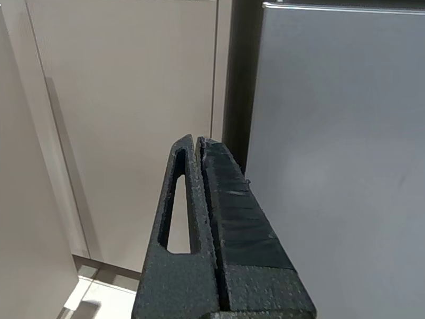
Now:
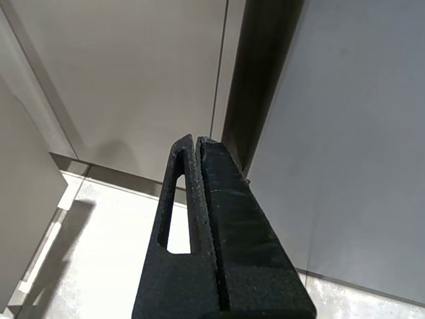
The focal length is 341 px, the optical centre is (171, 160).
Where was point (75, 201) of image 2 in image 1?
[82, 302]
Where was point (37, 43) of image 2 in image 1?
[77, 152]
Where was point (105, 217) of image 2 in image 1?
[109, 317]
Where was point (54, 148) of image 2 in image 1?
[70, 248]
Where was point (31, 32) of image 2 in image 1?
[74, 144]
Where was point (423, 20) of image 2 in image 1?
[319, 122]
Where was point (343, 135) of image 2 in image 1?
[296, 205]
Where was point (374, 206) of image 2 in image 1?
[337, 272]
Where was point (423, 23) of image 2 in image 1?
[319, 124]
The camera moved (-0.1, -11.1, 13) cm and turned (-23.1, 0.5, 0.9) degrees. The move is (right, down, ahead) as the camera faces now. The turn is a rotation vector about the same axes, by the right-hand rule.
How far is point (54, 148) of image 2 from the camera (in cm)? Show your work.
Same point in image 1: (70, 248)
Lens distortion: small
With the camera's turn undone = (70, 248) rotated by (23.1, -0.5, -0.9) degrees = (69, 110)
Parallax in y = 110 - 148 = -38 px
Pixels from centre = 110 - 160 = -50 px
Depth = (focal length × move down - pixels from centre × move ahead) / parallax = (341 × (-11.1) - (-50) × 13) / (-38) = (-3785.1 - (-650)) / (-38) = -3135.1 / (-38) = 82.5 cm
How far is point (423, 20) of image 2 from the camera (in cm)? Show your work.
Same point in image 1: (319, 122)
Lens distortion: small
With the camera's turn undone = (319, 122) rotated by (23.1, -0.5, -0.9) degrees = (334, -35)
Parallax in x = 334 - 423 = -89 px
Pixels from centre = 334 - 171 = 163 px
Depth = (focal length × move right - pixels from centre × move ahead) / parallax = (341 × (-0.1) - 163 × 13) / (-89) = (-34.1 - 2119) / (-89) = -2153.1 / (-89) = 24.2 cm
